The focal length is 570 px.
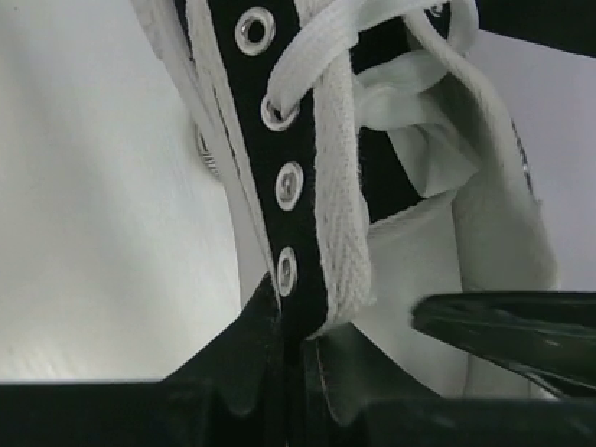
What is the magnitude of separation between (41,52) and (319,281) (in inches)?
10.06

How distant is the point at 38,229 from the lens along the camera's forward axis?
0.28m

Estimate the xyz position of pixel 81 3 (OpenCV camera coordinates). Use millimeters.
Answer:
(-120, -122, 306)

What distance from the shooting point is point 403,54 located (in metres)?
0.12

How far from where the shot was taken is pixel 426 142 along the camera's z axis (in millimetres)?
128

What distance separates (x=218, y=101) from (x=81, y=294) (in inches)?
8.78

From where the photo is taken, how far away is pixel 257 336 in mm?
98

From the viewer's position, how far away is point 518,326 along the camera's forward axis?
0.338 ft

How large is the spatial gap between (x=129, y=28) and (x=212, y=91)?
24.5 cm

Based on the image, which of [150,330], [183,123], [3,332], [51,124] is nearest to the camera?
[3,332]

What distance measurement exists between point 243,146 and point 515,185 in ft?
0.20

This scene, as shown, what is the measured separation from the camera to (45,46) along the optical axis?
0.29 meters

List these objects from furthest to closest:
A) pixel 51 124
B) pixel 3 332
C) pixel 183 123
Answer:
pixel 183 123
pixel 51 124
pixel 3 332

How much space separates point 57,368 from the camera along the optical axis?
0.951 ft

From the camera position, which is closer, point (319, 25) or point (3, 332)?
point (319, 25)

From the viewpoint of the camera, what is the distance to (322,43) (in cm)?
9.6

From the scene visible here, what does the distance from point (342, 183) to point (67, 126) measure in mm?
246

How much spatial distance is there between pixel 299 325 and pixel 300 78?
0.04 m

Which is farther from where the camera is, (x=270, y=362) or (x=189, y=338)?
(x=189, y=338)

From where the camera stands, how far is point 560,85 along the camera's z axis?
50.5 cm

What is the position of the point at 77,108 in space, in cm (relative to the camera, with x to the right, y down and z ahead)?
(-12.0, -6.2, 30.2)

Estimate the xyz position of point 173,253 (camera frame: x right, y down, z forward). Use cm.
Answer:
(-7.6, 1.8, 34.3)
